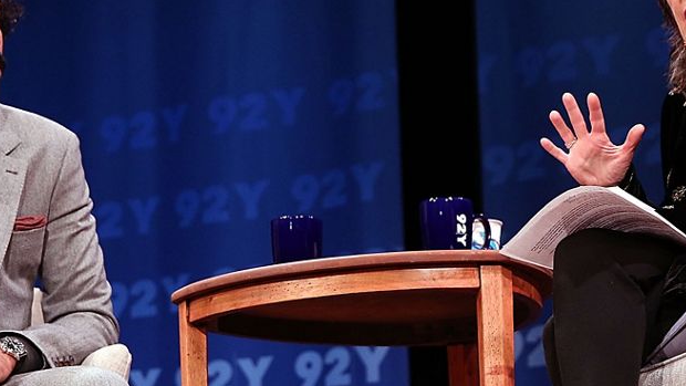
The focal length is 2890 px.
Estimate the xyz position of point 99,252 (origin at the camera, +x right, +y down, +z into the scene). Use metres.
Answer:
(-0.47, 0.11, 5.54)

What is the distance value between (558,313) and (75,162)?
159 cm

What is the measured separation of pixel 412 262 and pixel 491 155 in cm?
249

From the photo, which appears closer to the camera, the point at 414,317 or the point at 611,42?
the point at 414,317

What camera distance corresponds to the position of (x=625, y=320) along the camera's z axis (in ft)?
13.7

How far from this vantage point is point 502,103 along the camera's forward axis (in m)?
7.19

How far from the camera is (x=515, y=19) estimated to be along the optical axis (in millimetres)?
7243

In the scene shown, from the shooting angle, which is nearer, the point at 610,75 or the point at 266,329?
the point at 266,329

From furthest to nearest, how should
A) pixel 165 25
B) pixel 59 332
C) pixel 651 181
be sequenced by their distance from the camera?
1. pixel 165 25
2. pixel 651 181
3. pixel 59 332

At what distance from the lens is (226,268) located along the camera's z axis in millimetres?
7779

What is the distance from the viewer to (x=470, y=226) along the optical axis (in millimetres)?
5203

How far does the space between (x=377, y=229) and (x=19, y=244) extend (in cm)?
218

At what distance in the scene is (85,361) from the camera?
5.13 meters

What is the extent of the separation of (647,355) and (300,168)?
3.27 meters

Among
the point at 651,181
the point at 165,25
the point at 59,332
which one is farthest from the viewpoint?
the point at 165,25

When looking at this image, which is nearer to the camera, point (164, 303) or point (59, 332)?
point (59, 332)

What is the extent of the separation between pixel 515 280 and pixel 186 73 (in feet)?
11.1

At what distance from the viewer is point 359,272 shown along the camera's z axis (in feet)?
15.6

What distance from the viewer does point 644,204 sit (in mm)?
4132

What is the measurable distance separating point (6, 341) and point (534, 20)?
2.59m

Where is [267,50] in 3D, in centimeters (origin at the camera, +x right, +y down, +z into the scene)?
(-21, -39, 787)

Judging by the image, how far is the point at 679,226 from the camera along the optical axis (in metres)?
4.57

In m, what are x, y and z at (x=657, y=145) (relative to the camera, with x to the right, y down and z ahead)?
(0.74, -0.11, 6.80)
